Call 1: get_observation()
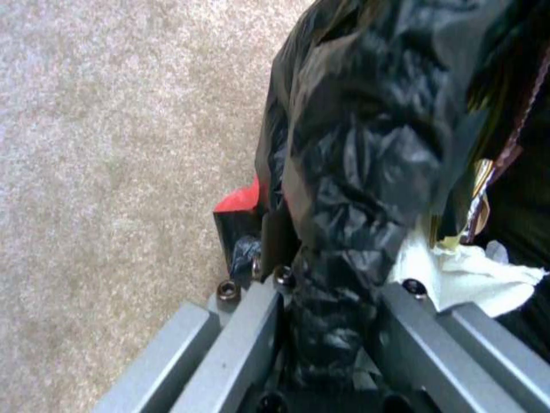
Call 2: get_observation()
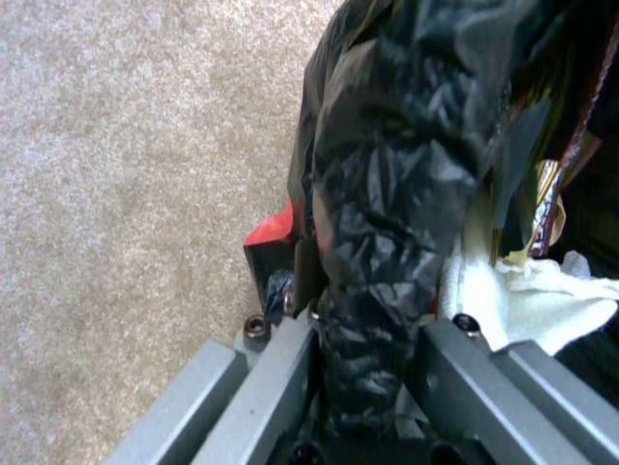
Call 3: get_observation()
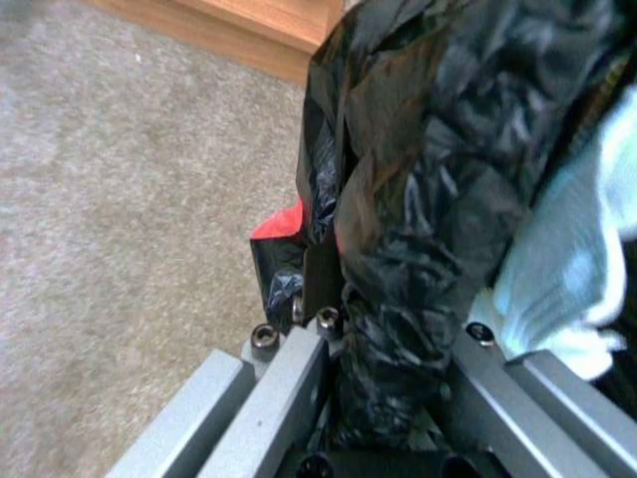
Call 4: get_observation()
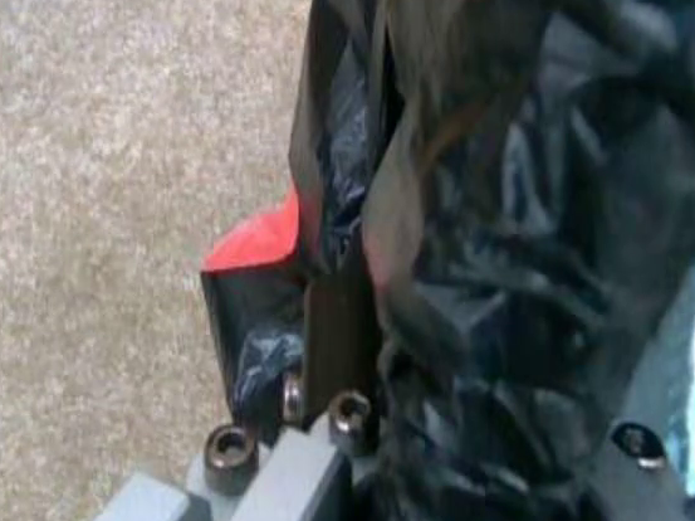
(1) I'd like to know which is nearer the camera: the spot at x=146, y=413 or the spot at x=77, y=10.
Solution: spot at x=146, y=413
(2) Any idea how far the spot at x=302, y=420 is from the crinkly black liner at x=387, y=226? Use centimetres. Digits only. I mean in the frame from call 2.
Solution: 4.6
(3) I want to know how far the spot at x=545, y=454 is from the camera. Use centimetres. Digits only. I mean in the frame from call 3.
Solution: 6.5
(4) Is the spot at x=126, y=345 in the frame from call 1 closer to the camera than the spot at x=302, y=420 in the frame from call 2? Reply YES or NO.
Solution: NO
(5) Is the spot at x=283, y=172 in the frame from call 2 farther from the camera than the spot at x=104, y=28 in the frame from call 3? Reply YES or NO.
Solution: NO
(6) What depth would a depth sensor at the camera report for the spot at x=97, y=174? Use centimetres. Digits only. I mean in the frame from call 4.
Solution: 38.0
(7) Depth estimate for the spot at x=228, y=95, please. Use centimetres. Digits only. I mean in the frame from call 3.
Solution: 43.1
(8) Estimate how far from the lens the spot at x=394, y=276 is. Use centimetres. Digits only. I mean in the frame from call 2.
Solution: 6.5
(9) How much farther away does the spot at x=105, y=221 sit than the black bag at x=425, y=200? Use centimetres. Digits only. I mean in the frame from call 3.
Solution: 29.1
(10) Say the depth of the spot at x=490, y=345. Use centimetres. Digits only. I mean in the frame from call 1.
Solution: 7.3
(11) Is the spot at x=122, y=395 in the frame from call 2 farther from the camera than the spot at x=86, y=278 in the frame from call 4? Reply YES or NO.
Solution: NO
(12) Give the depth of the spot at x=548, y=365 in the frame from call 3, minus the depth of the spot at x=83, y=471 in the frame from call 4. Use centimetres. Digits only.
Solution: -23.9
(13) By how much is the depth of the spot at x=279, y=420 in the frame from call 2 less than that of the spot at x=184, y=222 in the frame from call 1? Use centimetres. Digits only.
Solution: 25.3
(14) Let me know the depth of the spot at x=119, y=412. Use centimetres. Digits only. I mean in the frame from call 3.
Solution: 30.0
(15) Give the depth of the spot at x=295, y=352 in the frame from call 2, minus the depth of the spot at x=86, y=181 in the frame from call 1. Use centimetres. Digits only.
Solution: -23.1
